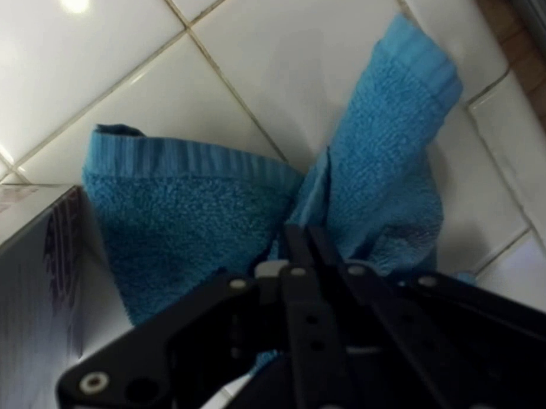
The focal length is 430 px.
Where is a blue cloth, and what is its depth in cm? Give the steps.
Pixel: (195, 200)
Endpoints: (108, 257), (434, 135)
Span in pixels = √((434 − 108)² + (257 − 135)²) = 348 px
Actual span ≈ 14.1 cm
Depth = focal length × actual span ÷ span in pixels = 430 × 14.1 ÷ 348 = 17.4 cm
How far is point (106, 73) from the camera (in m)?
0.214
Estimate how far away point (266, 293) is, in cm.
12.5
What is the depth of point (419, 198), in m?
0.220
